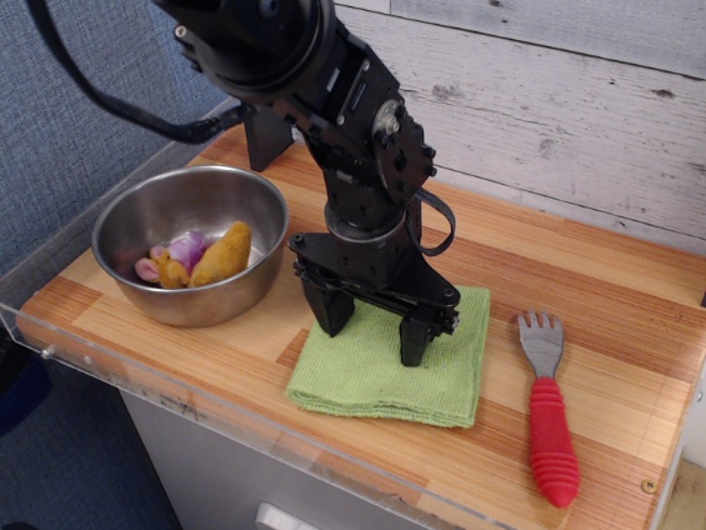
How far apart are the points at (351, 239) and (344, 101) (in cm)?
8.9
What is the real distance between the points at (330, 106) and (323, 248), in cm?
14.0
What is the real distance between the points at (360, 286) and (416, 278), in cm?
3.0
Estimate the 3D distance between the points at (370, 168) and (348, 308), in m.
0.143
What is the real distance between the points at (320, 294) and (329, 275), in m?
0.012
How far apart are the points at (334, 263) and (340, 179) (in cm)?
7.6
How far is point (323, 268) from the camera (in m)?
0.425
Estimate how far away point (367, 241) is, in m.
0.363
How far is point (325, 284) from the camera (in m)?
0.427
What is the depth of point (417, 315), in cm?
40.7
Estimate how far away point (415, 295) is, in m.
0.397
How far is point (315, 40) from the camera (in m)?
0.243
